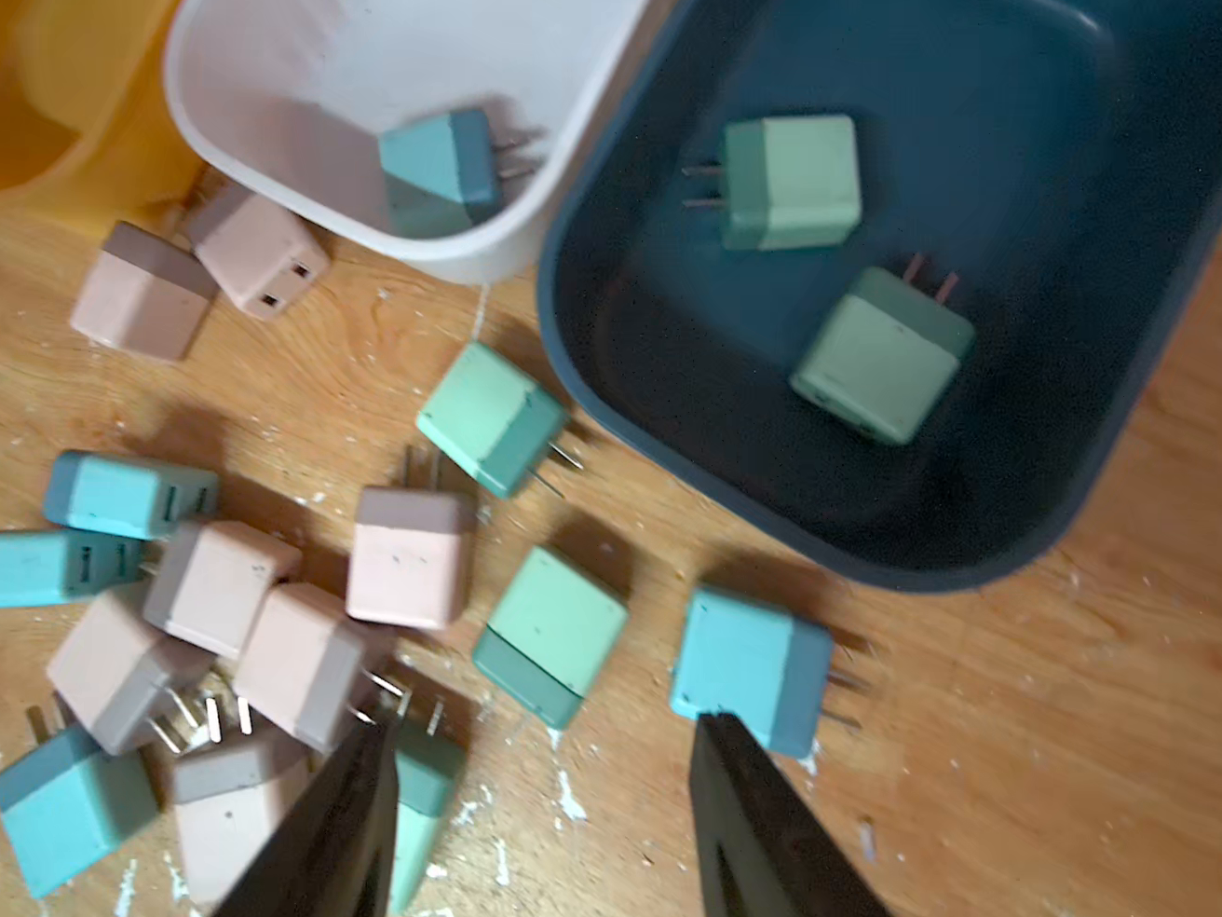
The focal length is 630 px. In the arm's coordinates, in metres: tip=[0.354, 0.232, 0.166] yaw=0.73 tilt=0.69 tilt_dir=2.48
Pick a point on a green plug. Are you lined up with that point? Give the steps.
Green plug: at (553, 623)
Where the gripper would land if it went straight down: (597, 635)
Gap right in the picture: about -0.015 m
Gap up in the picture: about 0.003 m
Picture right, in the arm's axes = (cos(yaw), sin(yaw)) = (cos(0.73), sin(0.73)) = (0.745, 0.667)
Picture up, in the arm's axes = (-sin(yaw), cos(yaw)) = (-0.667, 0.745)
Move = gap right * picture right + gap up * picture up = -0.015 * (0.745, 0.667) + 0.003 * (-0.667, 0.745) = (-0.013, -0.008) m
Goal = tip + move = (0.354, 0.232) + (-0.013, -0.008) = (0.341, 0.224) m
Length of the move = sqrt((-0.013)^2 + (-0.008)^2) = 0.015 m
Lined up (within 0.02 m)? 0.015 < 0.02, so yes
